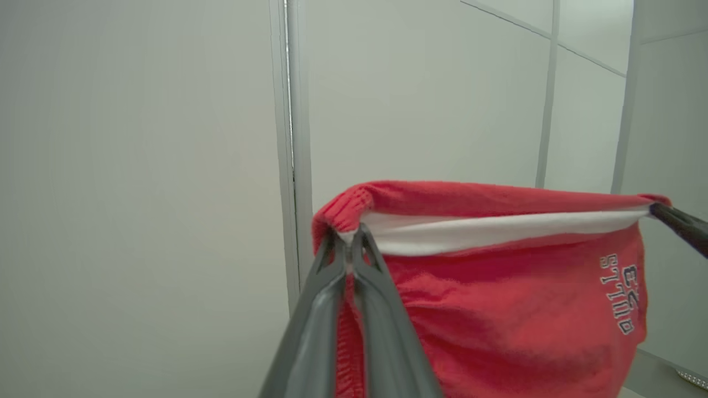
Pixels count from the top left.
Q: Compared with the ribbed waistband at x=497, y=232, is pixel x=291, y=267 closer to the camera? Return a boolean.
A: False
Q: Pixel x=91, y=168 and pixel x=395, y=92: which is further from the camera?
A: Pixel x=395, y=92
Q: Does the camera see pixel x=332, y=63 at a greater distance than pixel x=169, y=79? Return a boolean.
A: True
Q: Estimate how far from the lens pixel x=215, y=318 is. Report lengths in mm.
A: 549 mm
Q: Quick check: how far is the ribbed waistband at x=497, y=232 from pixel x=215, y=318? Report lengths in mm.
A: 575 mm
Q: How far off is pixel x=473, y=250 from whoever took this picture? Report lengths in mm.
A: 151 mm
